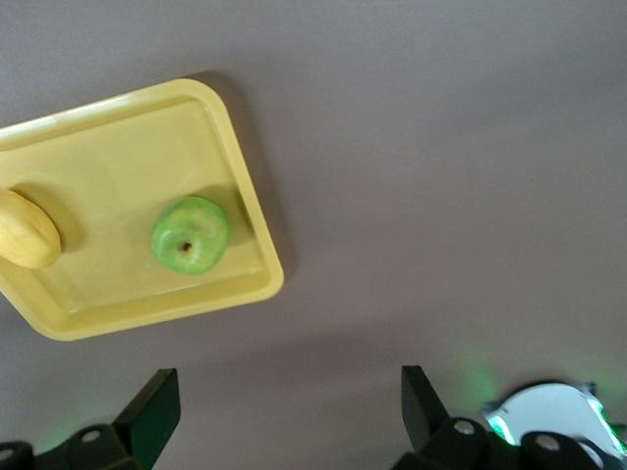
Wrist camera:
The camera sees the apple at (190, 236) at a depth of 14.7 inches.
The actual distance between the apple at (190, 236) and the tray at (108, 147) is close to 5.2 inches.
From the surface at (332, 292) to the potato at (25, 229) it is 14.0 inches.
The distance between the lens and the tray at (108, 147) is 15.3 inches.
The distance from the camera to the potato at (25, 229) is 15.6 inches.
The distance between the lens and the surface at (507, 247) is 18.8 inches.
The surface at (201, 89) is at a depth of 13.4 inches.
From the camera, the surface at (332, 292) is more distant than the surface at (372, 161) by 3.6 inches.
